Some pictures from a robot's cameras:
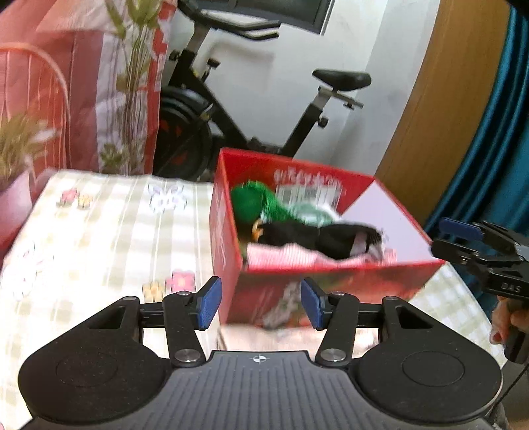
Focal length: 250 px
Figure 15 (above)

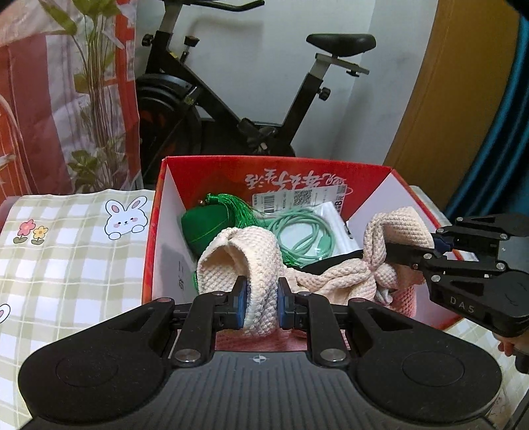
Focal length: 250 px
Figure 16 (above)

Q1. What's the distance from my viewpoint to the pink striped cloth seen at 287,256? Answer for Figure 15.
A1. About 26.5 cm from the camera.

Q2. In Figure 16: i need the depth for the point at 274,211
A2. About 32.5 cm.

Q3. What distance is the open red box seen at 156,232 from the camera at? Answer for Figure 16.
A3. Its depth is about 17.7 cm.

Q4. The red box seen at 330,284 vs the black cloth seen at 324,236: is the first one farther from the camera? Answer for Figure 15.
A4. Nope

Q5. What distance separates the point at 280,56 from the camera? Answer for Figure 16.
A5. Approximately 94.5 cm.

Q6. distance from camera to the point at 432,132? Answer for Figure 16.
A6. That's 54.5 cm.

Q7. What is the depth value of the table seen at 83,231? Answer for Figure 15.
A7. 32.1 cm from the camera.

